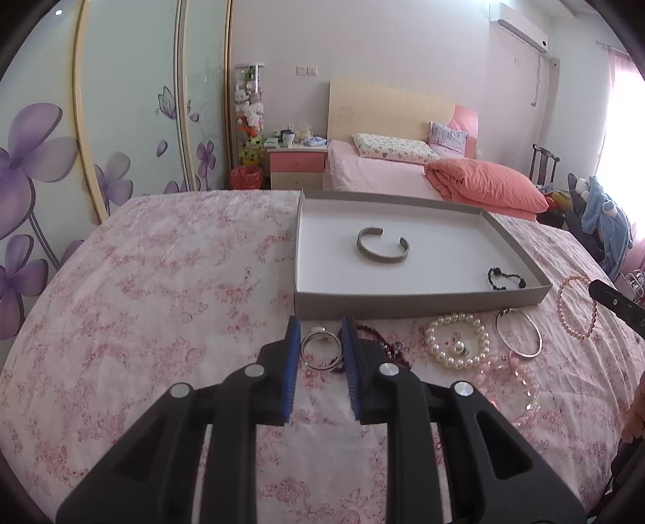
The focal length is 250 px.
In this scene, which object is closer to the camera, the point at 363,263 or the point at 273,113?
the point at 363,263

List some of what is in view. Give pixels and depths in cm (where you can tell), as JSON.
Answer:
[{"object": "shallow grey cardboard tray", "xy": [419, 300], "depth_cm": 20.4}, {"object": "small silver metal ring", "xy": [321, 352]}]

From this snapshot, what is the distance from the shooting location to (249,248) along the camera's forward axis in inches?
11.53

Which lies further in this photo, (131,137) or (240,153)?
(240,153)

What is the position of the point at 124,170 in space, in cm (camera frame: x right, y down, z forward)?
(-82.1, -38.5, 73.2)

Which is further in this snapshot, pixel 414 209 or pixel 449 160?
pixel 449 160

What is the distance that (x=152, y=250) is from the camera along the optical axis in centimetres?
27.8

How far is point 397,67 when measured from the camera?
1.593 metres

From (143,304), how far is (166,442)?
225 mm

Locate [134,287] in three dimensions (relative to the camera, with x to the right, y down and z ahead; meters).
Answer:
(-0.215, 0.028, 0.224)

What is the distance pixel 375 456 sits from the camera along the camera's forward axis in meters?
0.126

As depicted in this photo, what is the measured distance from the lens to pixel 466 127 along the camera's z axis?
72.25 inches

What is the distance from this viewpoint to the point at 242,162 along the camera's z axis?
1946mm

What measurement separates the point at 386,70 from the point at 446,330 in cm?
228.5

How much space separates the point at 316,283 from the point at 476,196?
1.165m

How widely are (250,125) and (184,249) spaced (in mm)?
1868

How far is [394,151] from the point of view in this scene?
5.364ft

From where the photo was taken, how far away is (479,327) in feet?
0.680
